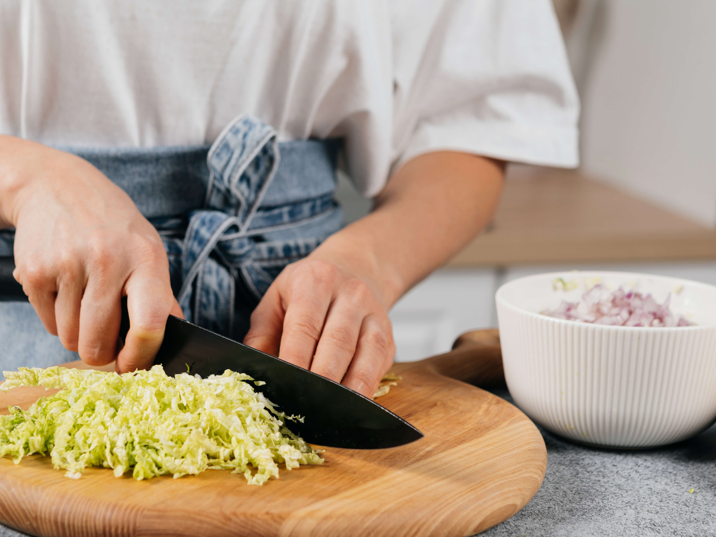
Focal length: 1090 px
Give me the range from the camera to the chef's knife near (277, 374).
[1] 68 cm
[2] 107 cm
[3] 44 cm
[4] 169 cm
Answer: [1] 68 cm
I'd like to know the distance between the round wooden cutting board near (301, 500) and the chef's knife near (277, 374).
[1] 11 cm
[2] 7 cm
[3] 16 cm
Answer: [1] 11 cm
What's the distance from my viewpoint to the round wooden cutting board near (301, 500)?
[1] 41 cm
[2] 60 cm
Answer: [2] 60 cm
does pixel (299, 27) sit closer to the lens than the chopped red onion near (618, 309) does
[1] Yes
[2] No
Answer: [2] No
